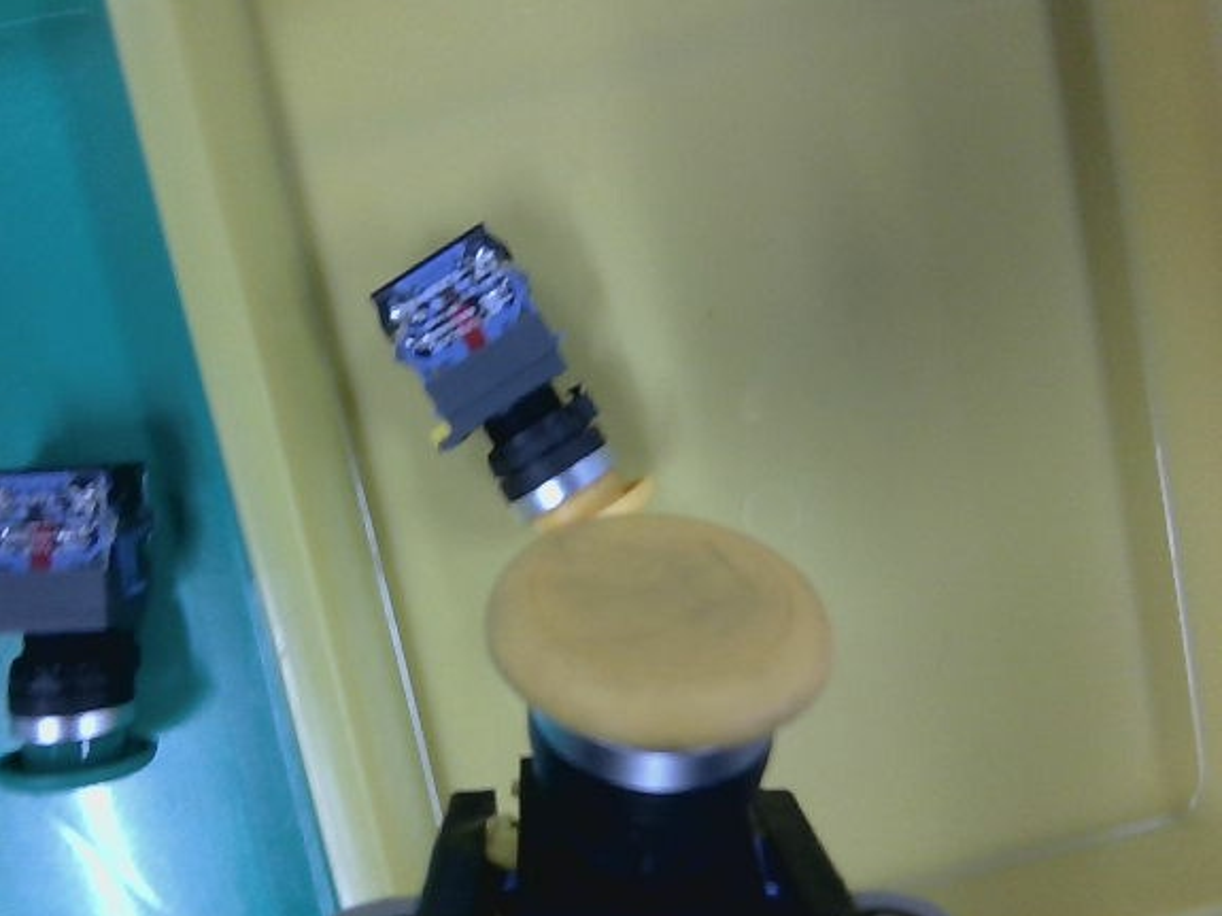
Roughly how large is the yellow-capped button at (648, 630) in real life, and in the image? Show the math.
Physical size ≈ 4.4 cm
Edges: (487, 610), (833, 654)
Size in the image = √((833 - 487)² + (654 - 610)²) = 349 px
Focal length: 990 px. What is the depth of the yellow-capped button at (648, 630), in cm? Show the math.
Depth = focal length × physical size / size in the image = 990 × 4.4 / 349 = 12.5 cm
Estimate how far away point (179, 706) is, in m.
0.268
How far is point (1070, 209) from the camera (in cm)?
26.1
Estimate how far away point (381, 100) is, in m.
0.252
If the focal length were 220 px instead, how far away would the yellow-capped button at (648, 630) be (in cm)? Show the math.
Depth = focal length × physical size / size in the image = 220 × 4.4 / 349 = 2.8 cm
